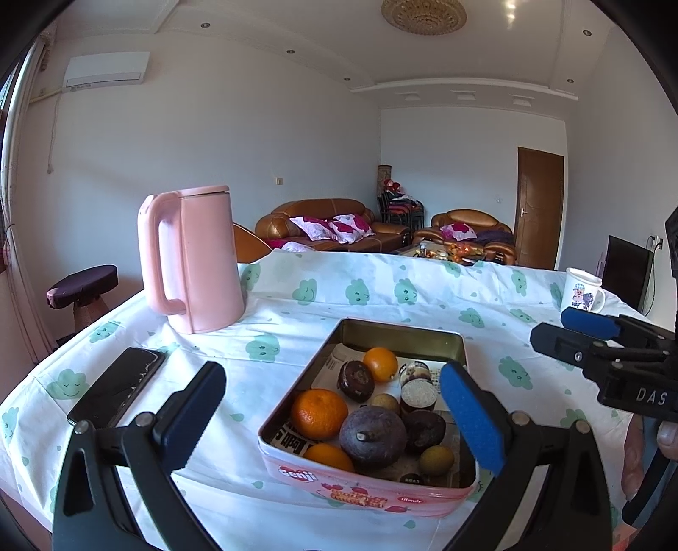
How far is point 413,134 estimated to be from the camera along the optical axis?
3.954 metres

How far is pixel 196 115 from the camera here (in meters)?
1.799

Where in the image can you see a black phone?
(115,388)

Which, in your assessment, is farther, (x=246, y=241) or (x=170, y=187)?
(x=170, y=187)

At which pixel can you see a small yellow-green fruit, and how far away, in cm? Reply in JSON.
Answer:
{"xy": [437, 460], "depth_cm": 14.9}

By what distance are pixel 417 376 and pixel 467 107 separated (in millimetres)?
4960

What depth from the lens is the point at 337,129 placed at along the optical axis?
3374 millimetres

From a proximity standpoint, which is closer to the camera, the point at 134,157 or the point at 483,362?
the point at 483,362

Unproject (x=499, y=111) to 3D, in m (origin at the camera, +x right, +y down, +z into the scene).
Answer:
(2.844, -3.027, 2.894)

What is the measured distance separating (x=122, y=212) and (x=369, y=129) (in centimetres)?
411.7

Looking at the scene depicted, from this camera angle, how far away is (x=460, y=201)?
383.5 cm

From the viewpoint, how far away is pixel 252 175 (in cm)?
251.4

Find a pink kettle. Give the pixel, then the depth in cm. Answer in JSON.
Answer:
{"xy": [193, 259], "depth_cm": 32.3}

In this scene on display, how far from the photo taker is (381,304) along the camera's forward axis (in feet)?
1.490

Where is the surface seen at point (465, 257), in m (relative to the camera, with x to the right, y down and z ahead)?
(1.182, -0.292, 2.066)

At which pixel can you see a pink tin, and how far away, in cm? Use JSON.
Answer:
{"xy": [360, 494], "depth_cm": 12.6}

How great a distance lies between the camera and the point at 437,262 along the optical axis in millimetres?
498

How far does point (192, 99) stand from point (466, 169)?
408.9 centimetres

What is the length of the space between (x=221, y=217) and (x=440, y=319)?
1.237 feet

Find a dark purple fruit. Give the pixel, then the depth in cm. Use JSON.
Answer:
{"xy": [373, 437], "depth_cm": 15.1}

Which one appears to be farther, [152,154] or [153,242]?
[152,154]

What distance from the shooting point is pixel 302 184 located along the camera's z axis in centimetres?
311.7

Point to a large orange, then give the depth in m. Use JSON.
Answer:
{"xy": [319, 413], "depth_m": 0.183}
